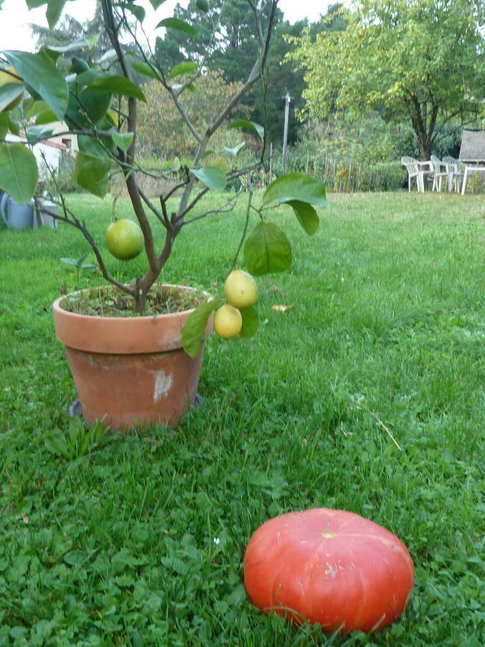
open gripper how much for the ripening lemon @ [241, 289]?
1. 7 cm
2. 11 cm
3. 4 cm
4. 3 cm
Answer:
1
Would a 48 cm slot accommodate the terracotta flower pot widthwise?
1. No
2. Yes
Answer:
2
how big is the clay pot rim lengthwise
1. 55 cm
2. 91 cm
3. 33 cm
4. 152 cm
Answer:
3
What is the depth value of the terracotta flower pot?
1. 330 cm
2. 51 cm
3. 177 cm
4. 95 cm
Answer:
3
